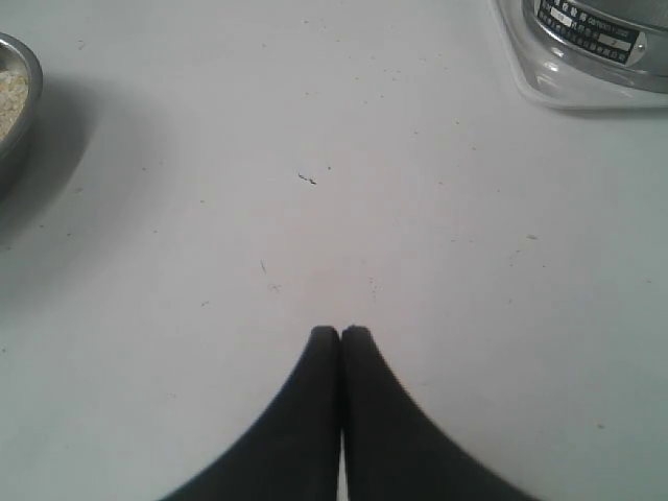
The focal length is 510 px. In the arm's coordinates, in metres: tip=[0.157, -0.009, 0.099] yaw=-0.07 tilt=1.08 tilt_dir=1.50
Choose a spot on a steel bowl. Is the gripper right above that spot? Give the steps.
Steel bowl: at (17, 57)
Spot straight below the gripper: (334, 491)
Offset right in the image ≈ -0.219 m
Offset up in the image ≈ 0.266 m
Image right, in the arm's axes = (cos(yaw), sin(yaw)) = (cos(-0.07), sin(-0.07)) = (0.998, -0.070)
Image up, in the arm's axes = (-sin(yaw), cos(yaw)) = (0.070, 0.998)
Move = offset right × image right + offset up × image up = -0.219 × (0.998, -0.070) + 0.266 × (0.070, 0.998) = (-0.200, 0.281) m
New position = tip + move = (0.157, -0.009) + (-0.200, 0.281) = (-0.043, 0.272) m
Length of the move = √((-0.200)² + 0.281²) = 0.345 m
Lined up (within 0.02 m)? 0.345 ≥ 0.02, so no
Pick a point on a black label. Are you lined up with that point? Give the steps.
Black label: at (597, 36)
Spot straight below the gripper: (334, 491)
Offset right in the image ≈ 0.175 m
Offset up in the image ≈ 0.273 m
Image right, in the arm's axes = (cos(yaw), sin(yaw)) = (cos(-0.07), sin(-0.07)) = (0.998, -0.070)
Image up, in the arm's axes = (-sin(yaw), cos(yaw)) = (0.070, 0.998)
Move = offset right × image right + offset up × image up = 0.175 × (0.998, -0.070) + 0.273 × (0.070, 0.998) = (0.194, 0.260) m
New position = tip + move = (0.157, -0.009) + (0.194, 0.260) = (0.351, 0.251) m
Length of the move = √(0.194² + 0.260²) = 0.324 m
Lined up (within 0.02 m)? 0.324 ≥ 0.02, so no
